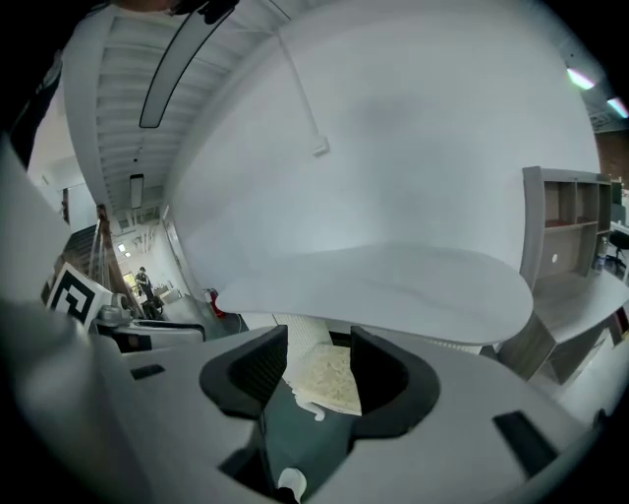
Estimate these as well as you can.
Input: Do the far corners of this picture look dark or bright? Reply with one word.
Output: Dark
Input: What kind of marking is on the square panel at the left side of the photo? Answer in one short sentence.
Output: It has a blocky black-and-white pattern, like a printed marker tag.
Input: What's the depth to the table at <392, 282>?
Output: 1.2 feet
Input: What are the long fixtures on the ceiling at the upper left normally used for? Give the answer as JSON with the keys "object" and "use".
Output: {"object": "ceiling light", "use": "lighting up the room"}
